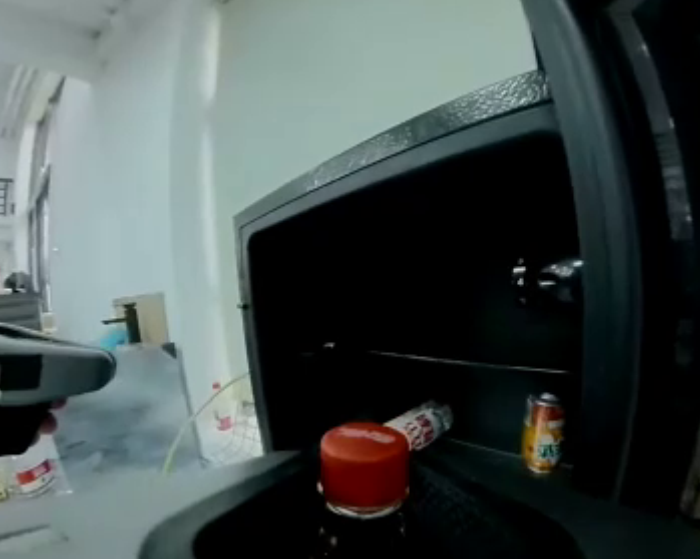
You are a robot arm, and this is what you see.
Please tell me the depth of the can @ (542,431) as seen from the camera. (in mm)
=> About 330 millimetres from the camera.
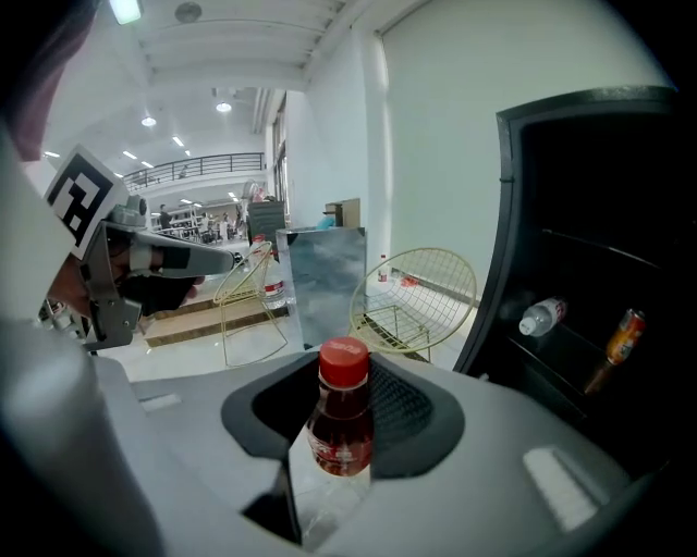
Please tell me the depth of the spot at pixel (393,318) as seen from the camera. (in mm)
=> About 1022 millimetres from the camera.
